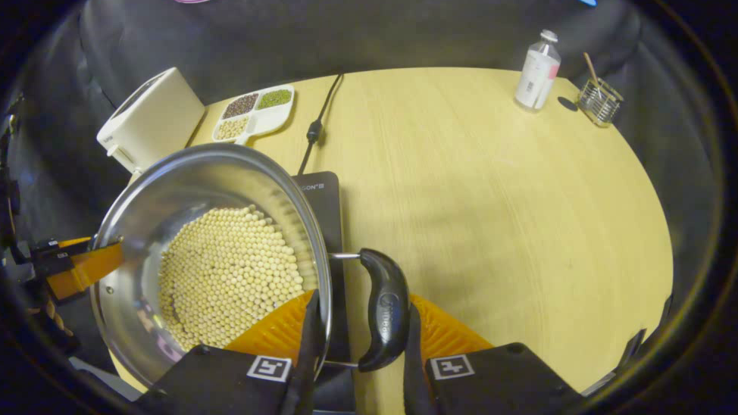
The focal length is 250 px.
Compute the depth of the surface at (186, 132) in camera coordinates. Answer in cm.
From the viewpoint of this photo, the surface at (186, 132) is 34.8 cm away.
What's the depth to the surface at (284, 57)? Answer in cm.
The surface at (284, 57) is at a depth of 38.5 cm.
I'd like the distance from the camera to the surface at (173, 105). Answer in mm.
The camera sees the surface at (173, 105) at a depth of 301 mm.
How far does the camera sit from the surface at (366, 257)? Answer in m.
The z-distance from the camera to the surface at (366, 257) is 0.137 m.
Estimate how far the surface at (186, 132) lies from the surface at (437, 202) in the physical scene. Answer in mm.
The distance from the surface at (437, 202) to the surface at (186, 132) is 462 mm.
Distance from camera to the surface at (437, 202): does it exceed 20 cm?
yes
